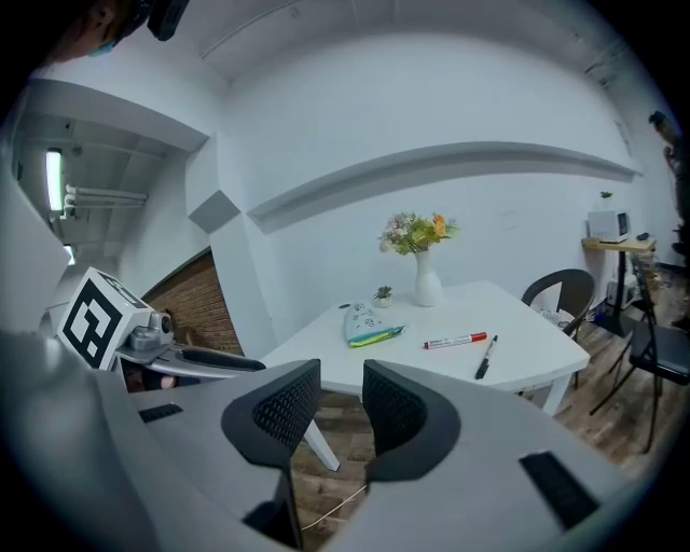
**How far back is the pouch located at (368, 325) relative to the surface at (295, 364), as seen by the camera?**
358 mm.

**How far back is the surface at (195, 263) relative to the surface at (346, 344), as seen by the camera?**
830 mm.

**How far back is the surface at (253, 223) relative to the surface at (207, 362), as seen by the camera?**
833 mm.

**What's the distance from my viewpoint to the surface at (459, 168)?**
744 mm.

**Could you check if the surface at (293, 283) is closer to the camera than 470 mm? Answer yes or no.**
No.

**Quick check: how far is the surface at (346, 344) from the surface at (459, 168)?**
1155 mm.

